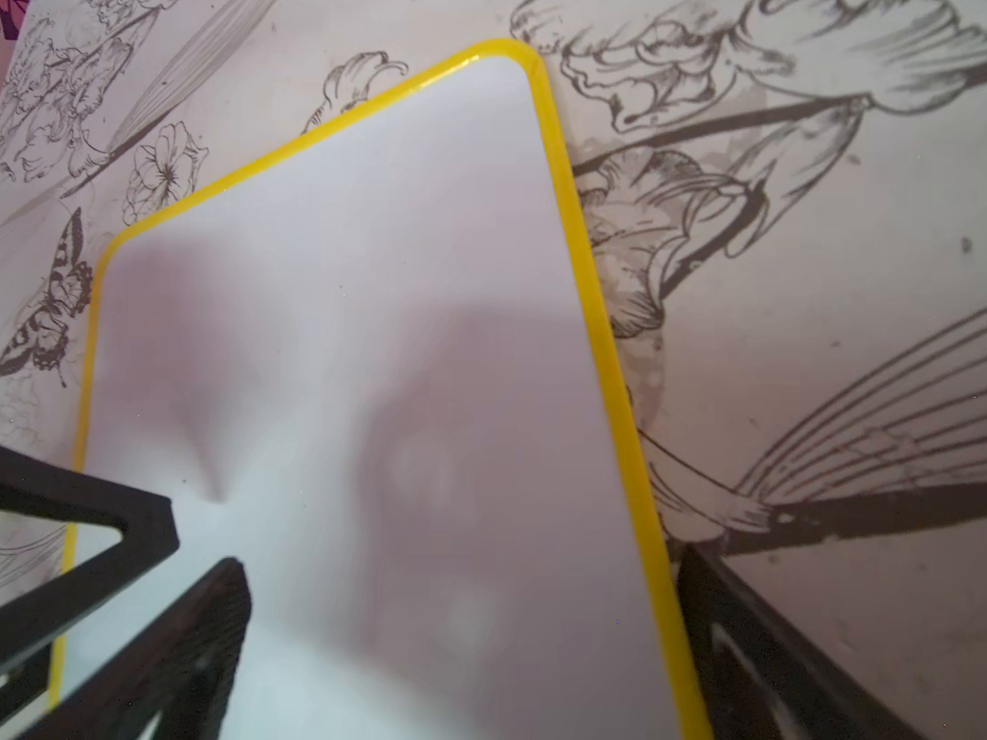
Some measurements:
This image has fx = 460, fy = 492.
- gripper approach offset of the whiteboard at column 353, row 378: 0.059 metres
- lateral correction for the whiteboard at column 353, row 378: left
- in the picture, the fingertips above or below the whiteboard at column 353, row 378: below
